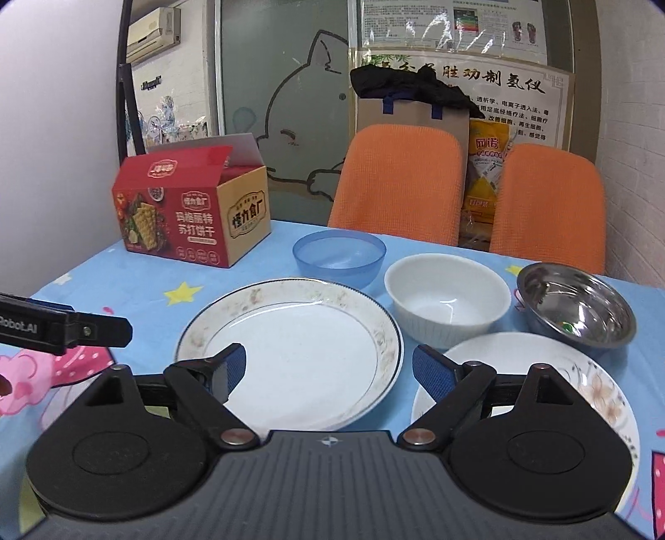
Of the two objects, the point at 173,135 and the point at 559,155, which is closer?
the point at 559,155

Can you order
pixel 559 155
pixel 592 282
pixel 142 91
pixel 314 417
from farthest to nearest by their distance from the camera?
pixel 142 91
pixel 559 155
pixel 592 282
pixel 314 417

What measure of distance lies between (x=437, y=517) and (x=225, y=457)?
0.127 ft

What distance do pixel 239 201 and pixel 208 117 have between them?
4.949 feet

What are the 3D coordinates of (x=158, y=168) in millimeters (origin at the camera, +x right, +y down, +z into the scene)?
(-238, -143, 360)

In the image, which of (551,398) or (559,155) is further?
(559,155)

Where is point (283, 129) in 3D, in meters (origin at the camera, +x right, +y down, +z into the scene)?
(-0.240, -0.698, 1.398)

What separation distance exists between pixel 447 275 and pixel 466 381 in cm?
22.8

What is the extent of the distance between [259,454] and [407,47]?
135.5 cm

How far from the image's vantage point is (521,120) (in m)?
0.94

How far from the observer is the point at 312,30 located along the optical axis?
1091 millimetres

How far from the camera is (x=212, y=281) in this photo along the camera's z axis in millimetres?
349

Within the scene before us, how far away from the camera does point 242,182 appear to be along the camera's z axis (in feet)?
1.23

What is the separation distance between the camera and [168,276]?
36.0cm

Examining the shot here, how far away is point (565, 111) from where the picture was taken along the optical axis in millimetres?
832

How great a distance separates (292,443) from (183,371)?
0.05 metres

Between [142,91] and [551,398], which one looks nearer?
[551,398]

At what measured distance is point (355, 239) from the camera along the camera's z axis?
14.28 inches

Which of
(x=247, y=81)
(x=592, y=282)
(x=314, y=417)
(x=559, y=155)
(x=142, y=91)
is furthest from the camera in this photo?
(x=142, y=91)

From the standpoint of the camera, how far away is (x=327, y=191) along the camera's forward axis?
1473 mm

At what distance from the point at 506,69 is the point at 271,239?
3.707 feet

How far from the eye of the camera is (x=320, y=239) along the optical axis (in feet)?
1.18

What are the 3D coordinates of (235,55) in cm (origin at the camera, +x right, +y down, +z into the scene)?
(-50.4, -113.6, 127.9)
